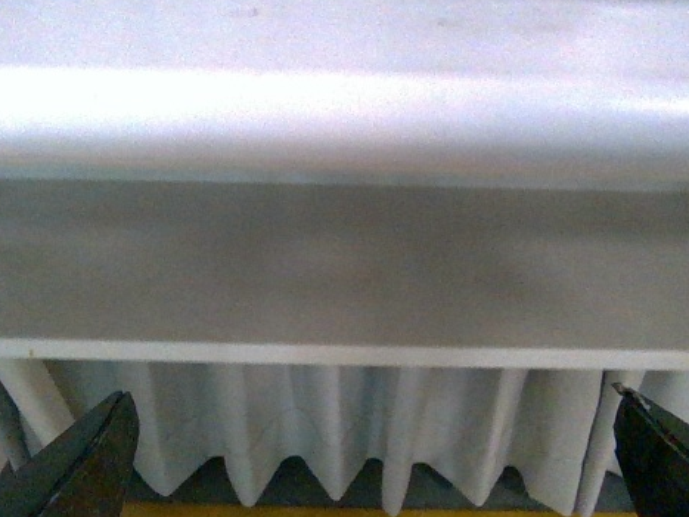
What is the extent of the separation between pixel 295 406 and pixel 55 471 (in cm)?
77.0

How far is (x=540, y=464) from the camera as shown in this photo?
2.680ft

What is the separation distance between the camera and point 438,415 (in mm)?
838

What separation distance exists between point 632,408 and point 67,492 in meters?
0.085

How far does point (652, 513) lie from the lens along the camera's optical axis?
90 millimetres

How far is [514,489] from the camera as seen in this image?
87.1 centimetres

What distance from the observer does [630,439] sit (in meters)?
0.095

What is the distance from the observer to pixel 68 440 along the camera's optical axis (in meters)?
0.080

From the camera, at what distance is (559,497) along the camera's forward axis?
0.829 metres

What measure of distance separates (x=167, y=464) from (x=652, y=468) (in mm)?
842

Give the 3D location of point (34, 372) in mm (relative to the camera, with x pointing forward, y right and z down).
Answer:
(705, -385, 142)

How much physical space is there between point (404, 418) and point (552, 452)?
0.668 ft

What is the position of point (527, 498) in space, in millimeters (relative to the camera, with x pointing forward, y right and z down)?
(871, 269, 353)

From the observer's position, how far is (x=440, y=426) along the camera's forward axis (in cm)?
84.2

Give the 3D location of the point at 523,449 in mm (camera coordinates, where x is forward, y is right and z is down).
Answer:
(824, 247, 266)

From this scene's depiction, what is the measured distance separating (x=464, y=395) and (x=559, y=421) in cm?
13.0

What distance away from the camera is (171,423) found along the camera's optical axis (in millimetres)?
820

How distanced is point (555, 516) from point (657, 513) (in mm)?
903
